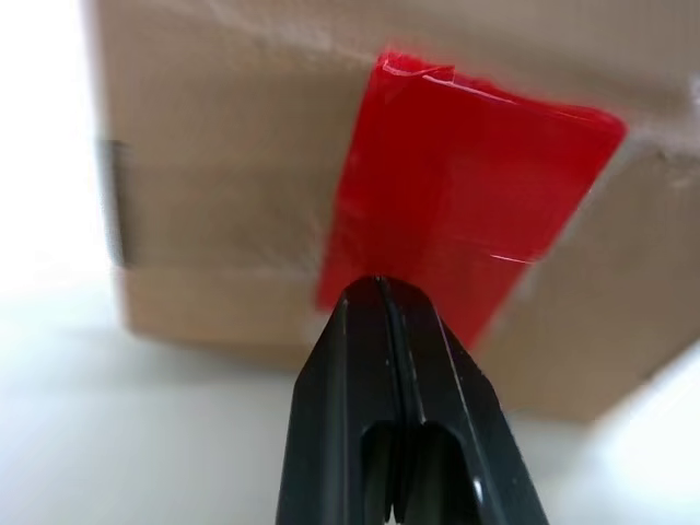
Given 3.6 centimeters, is the red tape at (459, 229) nearer the camera than that?
a: No
b: Yes
a

Report the depth value at the point at (649, 366).
a: 7.7 centimeters
b: 10.8 centimeters
b

the depth at the point at (196, 129)?
a: 0.9 centimeters
b: 3.9 centimeters
c: 1.8 centimeters
d: 8.2 centimeters
d

What's the camera's distance to the point at (650, 376)?
a: 48.2 centimeters
b: 100.8 centimeters
c: 23.1 centimeters
d: 11.0 centimeters
d

Find the distance between the point at (658, 218) and the camera.
a: 6.1 centimeters
b: 8.6 centimeters
c: 12.1 centimeters
b

Where along the depth axis is the point at (411, 186), counting from the camera?
a: 8.2 centimeters
b: 15.7 centimeters
a

